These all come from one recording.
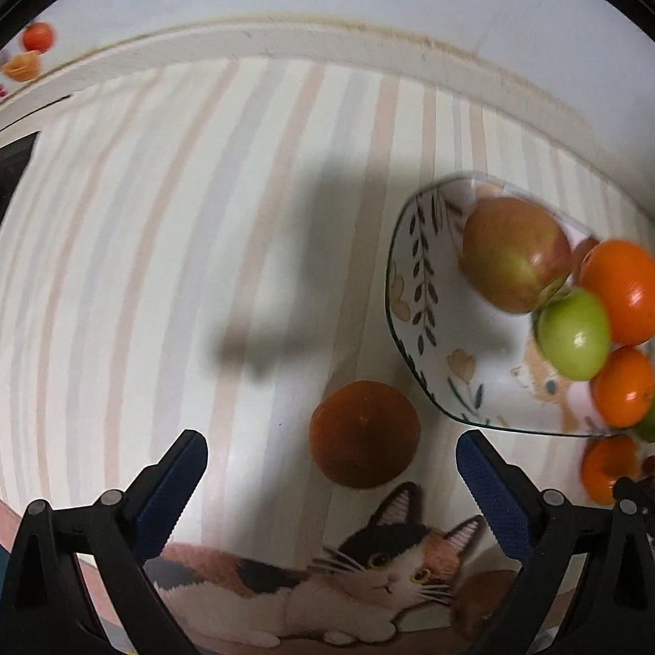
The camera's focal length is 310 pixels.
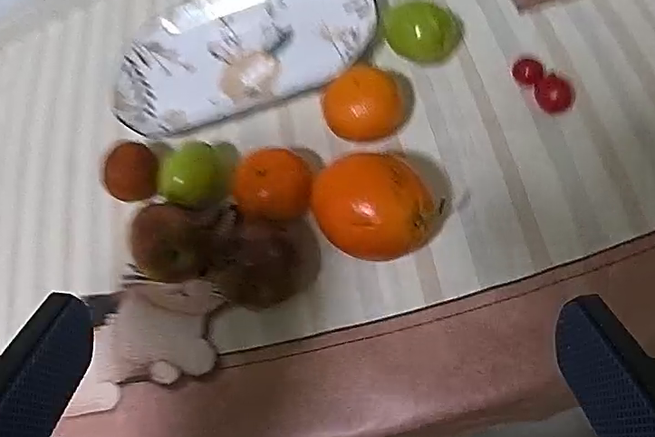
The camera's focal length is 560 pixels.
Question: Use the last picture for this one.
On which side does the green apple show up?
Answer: left

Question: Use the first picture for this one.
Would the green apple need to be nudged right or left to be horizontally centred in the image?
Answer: left

